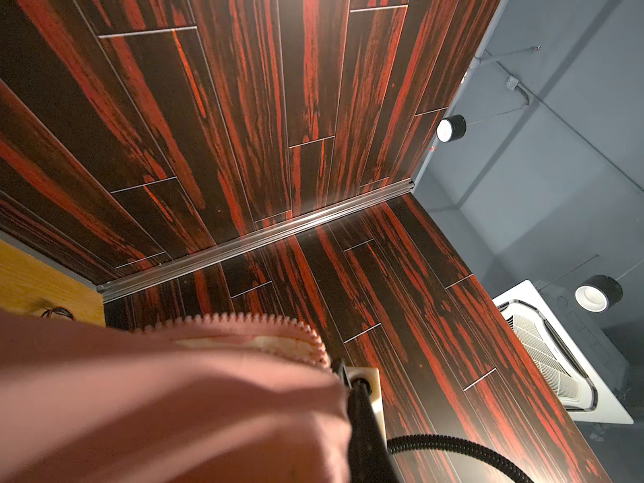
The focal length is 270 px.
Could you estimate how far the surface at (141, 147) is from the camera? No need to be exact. 19 inches.
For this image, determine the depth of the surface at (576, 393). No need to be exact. 67 inches.
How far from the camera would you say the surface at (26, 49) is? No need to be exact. 13 inches.
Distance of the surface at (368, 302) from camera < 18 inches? No.
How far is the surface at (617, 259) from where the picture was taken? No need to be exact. 75 inches.
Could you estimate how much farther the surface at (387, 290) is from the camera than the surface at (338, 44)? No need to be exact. 12 inches.
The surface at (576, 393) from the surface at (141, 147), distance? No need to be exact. 104 inches.
